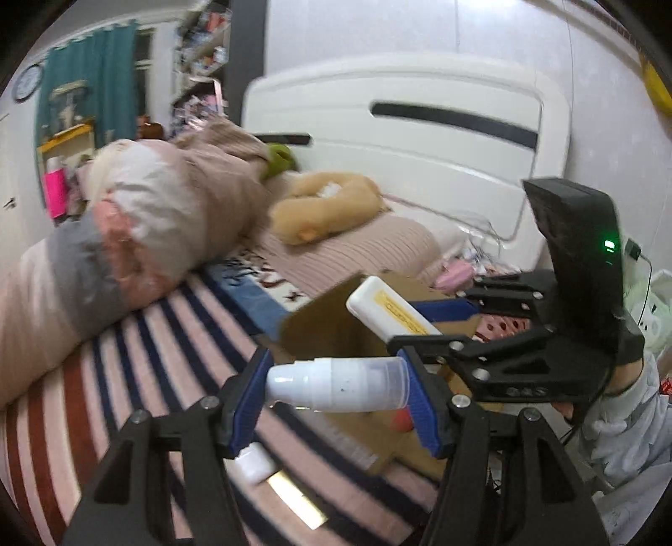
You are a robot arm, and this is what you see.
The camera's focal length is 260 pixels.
| the spot at [482, 169] or the spot at [161, 390] in front | the spot at [161, 390] |
| the spot at [161, 390]–the spot at [482, 169] distance | 872 mm |
| farther object (the spot at [169, 106] | the spot at [255, 379]) | the spot at [169, 106] |
| the spot at [418, 492] depth value | 232 mm |
| the spot at [556, 293] z-depth | 131 mm |
| the spot at [254, 456] z distance from camera | 261 mm |
| true distance the spot at [169, 106] to the spot at [254, 456] | 3075 mm |
| the spot at [418, 492] to the spot at [556, 293] dist | 278 mm |
